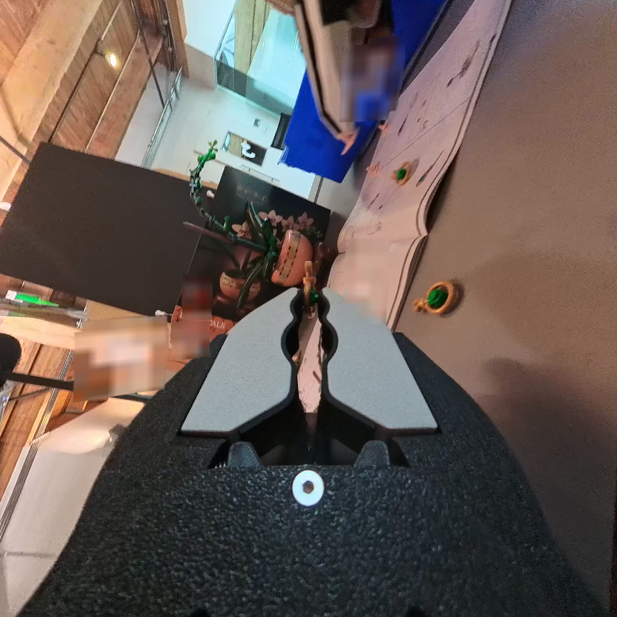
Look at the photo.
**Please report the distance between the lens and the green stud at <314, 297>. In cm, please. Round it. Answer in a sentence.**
I'd say 13 cm.

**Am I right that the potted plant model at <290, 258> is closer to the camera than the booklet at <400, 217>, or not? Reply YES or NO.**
NO

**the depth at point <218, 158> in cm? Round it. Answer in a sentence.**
It's roughly 483 cm from the lens.

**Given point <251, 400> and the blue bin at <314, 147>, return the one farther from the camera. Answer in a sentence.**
It's the blue bin at <314, 147>.

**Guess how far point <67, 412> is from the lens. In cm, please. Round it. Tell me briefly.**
489 cm from the camera.

